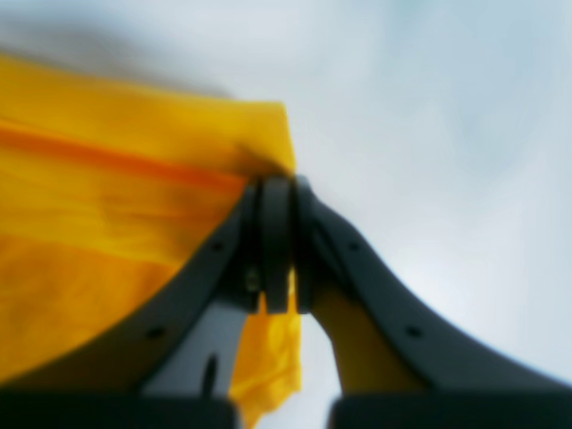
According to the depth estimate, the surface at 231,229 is 90 millimeters from the camera.
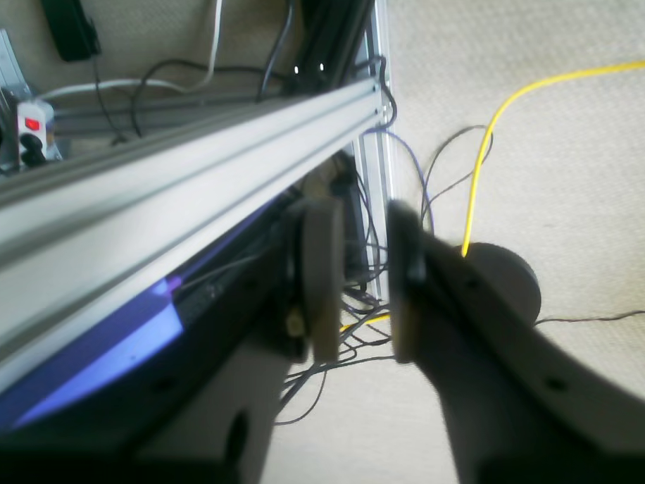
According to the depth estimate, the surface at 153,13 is 667 millimeters from the camera.
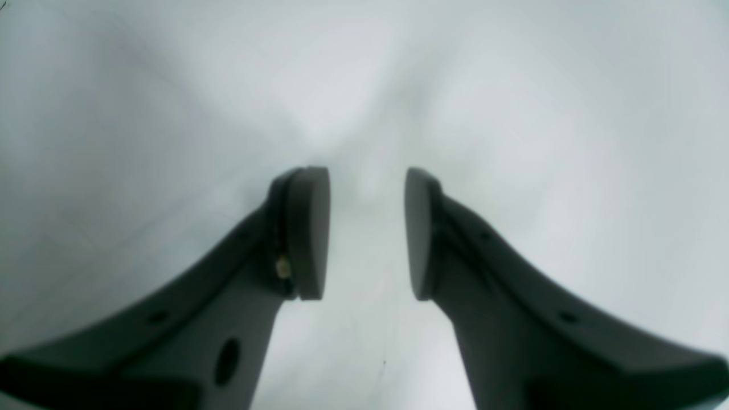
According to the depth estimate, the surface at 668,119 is 244 millimeters from the camera.
